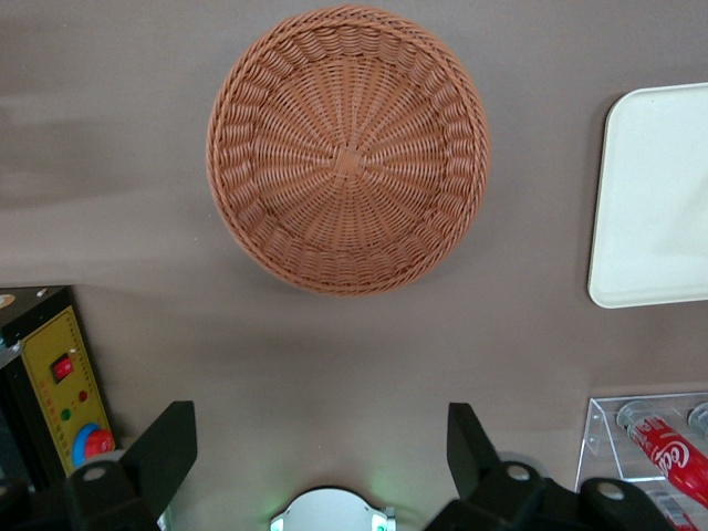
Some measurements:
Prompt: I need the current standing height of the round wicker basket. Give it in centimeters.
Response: Around 6.0cm

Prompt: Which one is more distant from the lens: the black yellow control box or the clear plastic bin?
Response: The clear plastic bin

